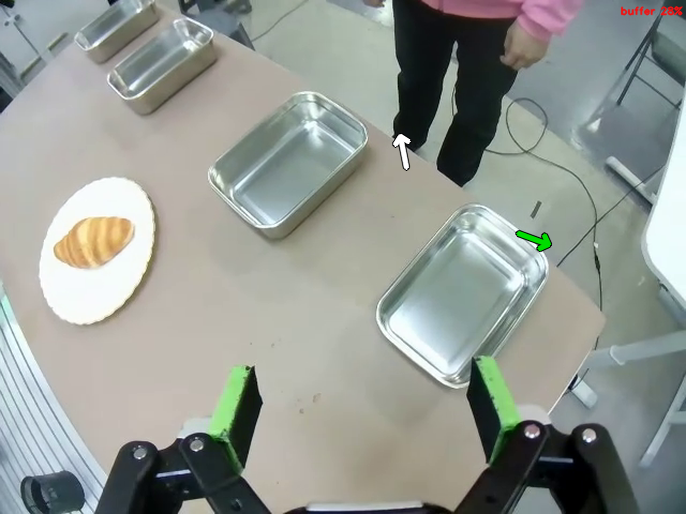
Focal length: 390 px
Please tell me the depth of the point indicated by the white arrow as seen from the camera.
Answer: ~142.8 cm
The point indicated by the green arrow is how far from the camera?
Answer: ~139.9 cm
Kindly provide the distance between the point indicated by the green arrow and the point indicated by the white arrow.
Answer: ~73.1 cm
